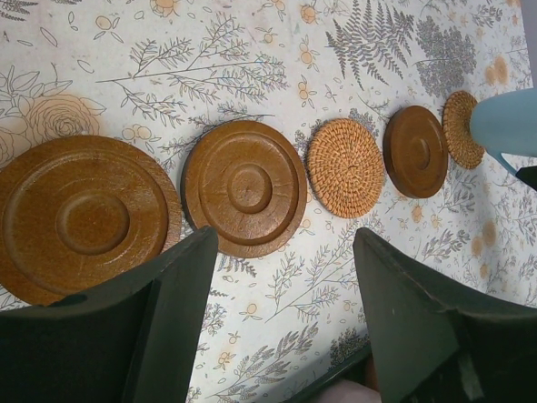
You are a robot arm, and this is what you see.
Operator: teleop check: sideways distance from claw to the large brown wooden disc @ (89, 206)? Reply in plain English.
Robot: That's 12.4 cm left.
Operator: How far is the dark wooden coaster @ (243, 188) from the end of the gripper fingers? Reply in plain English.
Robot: 13.9 cm, roughly.
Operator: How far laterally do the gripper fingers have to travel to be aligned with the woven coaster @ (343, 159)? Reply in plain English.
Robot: Roughly 5.4 cm right for the woven coaster @ (343, 159).
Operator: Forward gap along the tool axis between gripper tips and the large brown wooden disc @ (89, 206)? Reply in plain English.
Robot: Looks like 5.1 cm.
